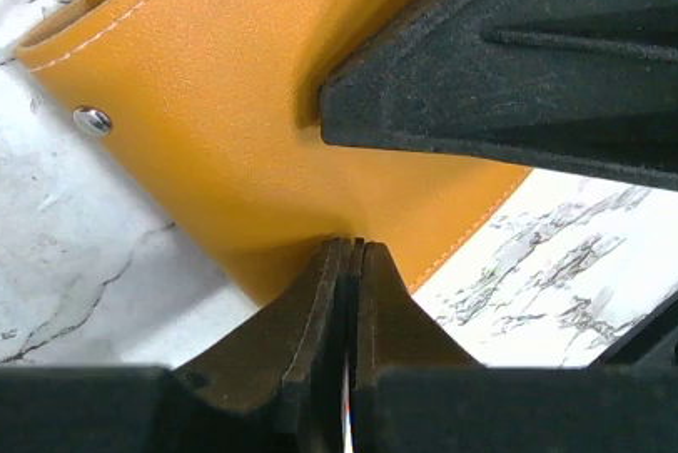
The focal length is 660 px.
right shift needed to reach the card holder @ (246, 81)? Write 1 for yes and 0 for no. 0
right shift needed to reach the metal snap? Write 1 for yes and 0 for no. 0
How far back from the lens is the metal snap, in centimetres? Roughly is fine. 12
The card holder — depth, in centimetres? Roughly is fine. 12
